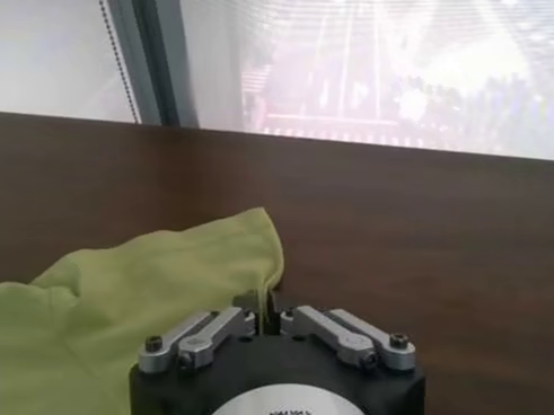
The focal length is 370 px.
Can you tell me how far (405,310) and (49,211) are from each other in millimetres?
269

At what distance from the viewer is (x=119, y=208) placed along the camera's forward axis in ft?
0.924

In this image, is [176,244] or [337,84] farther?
[337,84]

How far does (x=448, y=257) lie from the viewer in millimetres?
251

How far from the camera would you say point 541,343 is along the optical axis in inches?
8.32

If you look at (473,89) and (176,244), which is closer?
(176,244)

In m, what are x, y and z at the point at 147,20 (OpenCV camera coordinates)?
(-0.177, -0.253, 0.493)

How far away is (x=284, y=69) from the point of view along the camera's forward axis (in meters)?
0.516

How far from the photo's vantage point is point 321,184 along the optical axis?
0.979 feet

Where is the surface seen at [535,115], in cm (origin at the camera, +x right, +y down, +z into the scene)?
(31.8, -11.4, 48.6)

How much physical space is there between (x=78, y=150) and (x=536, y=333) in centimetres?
37.1

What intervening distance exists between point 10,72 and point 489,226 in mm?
698

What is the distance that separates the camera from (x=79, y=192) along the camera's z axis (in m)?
0.294

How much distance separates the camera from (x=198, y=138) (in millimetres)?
344

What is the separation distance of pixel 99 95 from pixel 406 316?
1.870 feet

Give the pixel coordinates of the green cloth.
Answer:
[164,282]

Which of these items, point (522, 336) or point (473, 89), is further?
point (473, 89)

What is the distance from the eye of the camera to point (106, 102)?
59.1cm
